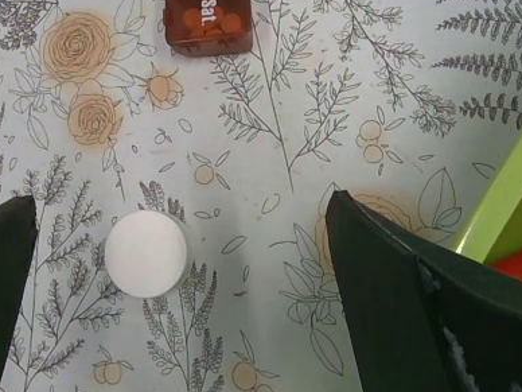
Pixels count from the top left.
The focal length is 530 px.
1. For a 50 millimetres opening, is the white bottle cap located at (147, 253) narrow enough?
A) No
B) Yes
B
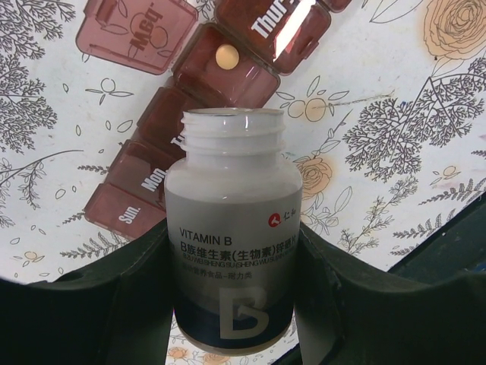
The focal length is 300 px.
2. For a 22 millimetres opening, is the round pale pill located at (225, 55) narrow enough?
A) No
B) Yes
B
